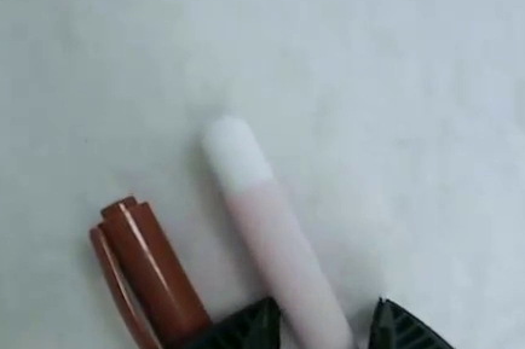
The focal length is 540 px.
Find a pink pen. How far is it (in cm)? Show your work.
Position in the image: (277, 246)
Endpoints: (285, 320), (335, 295)
Apparent size = √((335 − 285)² + (320 − 295)²) = 56 px
True size ≈ 1.4 cm
Distance from the camera = focal length × true size ÷ apparent size = 540 × 1.4 ÷ 56 = 13.5 cm
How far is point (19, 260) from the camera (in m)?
0.130
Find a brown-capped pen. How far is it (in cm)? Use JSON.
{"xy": [149, 271], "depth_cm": 12.8}
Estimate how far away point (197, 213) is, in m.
0.132
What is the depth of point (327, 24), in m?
0.128
